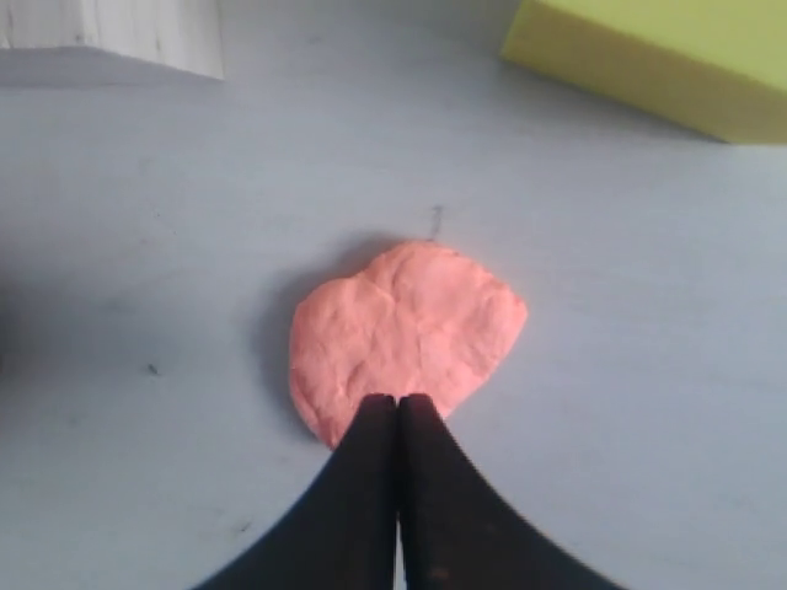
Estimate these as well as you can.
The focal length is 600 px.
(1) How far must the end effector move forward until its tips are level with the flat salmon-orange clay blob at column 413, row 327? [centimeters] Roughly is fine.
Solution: around 3 cm
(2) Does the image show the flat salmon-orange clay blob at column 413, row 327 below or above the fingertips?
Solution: above
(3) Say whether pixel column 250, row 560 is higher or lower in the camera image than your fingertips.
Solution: lower
